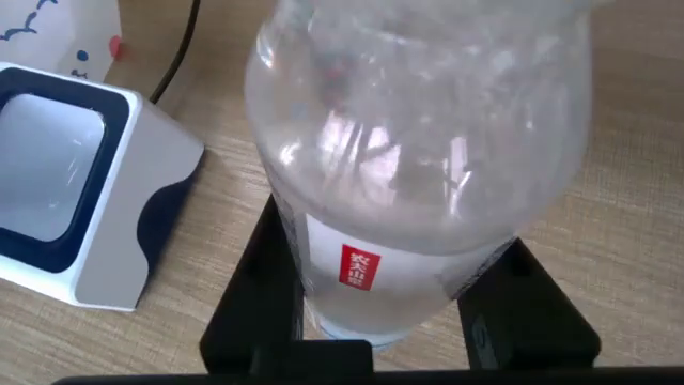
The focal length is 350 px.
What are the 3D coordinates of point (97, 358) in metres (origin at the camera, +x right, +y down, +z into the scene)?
(-0.139, 0.096, 0.196)

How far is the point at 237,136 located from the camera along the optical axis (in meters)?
0.231

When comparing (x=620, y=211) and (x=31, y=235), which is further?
(x=620, y=211)

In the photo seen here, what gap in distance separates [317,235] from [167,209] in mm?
159

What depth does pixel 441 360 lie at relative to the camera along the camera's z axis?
179mm

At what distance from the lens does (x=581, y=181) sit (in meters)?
0.199

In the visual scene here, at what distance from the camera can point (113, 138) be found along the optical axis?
6.28 inches

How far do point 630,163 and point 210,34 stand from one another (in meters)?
0.294

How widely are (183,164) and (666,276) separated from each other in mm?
269

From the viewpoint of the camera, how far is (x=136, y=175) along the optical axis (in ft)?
0.554

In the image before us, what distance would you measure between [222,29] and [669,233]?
1.035ft

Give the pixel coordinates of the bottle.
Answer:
(416, 160)

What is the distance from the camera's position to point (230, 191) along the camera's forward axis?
21.9 centimetres

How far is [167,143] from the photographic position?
184mm

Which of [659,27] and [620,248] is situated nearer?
[620,248]

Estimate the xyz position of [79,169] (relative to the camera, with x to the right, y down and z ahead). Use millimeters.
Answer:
(-123, -10, 162)

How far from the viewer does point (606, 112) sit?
0.695ft
